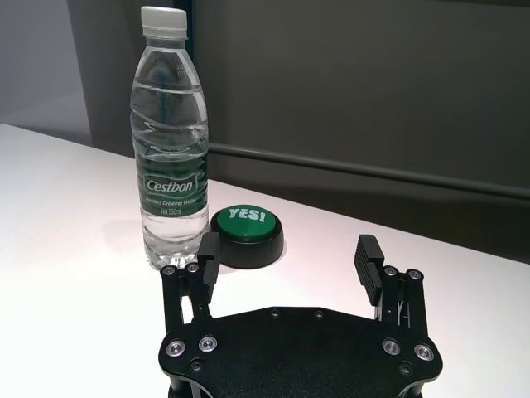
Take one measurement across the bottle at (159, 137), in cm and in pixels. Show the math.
True size ≈ 5.6 cm
Edge pixels: (133, 138), (207, 137)
Size in the image = √((207 - 133)² + (138 - 137)²) = 74 px
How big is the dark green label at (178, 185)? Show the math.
True size ≈ 5.5 cm
Edge pixels: (138, 187), (206, 185)
Size in the image = √((206 - 138)² + (187 - 185)²) = 68 px
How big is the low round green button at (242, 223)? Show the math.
True size ≈ 5.8 cm
Edge pixels: (218, 223), (275, 223)
Size in the image = 275 - 218 = 57 px
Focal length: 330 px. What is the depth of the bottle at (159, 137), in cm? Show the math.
Depth = focal length · true size / size in the image = 330 · 5.6 / 74 = 25.0 cm
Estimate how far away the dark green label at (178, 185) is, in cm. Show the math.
Depth = focal length · true size / size in the image = 330 · 5.5 / 68 = 26.7 cm
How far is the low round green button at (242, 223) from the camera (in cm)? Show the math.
Depth = focal length · true size / size in the image = 330 · 5.8 / 57 = 33.6 cm
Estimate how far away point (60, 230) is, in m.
0.357
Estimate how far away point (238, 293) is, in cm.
29.5
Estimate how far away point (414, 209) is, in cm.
85.2
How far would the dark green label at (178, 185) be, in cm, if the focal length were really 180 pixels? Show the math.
Depth = focal length · true size / size in the image = 180 · 5.5 / 68 = 14.6 cm
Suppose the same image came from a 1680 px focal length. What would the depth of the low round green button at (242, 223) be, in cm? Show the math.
Depth = focal length · true size / size in the image = 1680 · 5.8 / 57 = 170.9 cm
